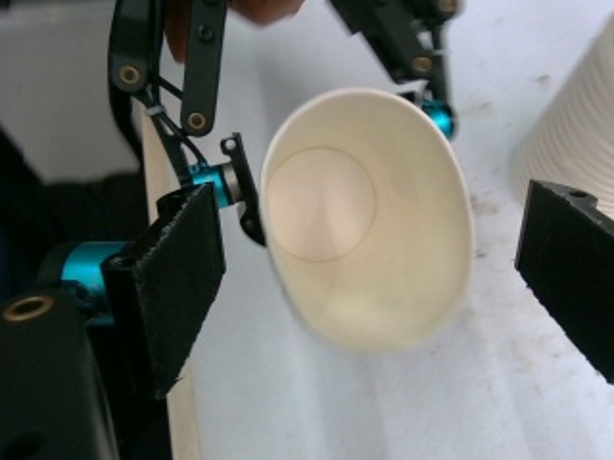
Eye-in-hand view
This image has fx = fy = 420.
If you measured from the camera, would the spot at column 350, row 66 or the spot at column 79, row 115 be closer?
Answer: the spot at column 350, row 66
Determine the distance from the spot at column 519, row 436 to the spot at column 350, row 66. Give it in cm.
Answer: around 24.7 centimeters
Find the depth of the spot at column 215, row 45. Give it in cm.
Answer: around 13.5 centimeters
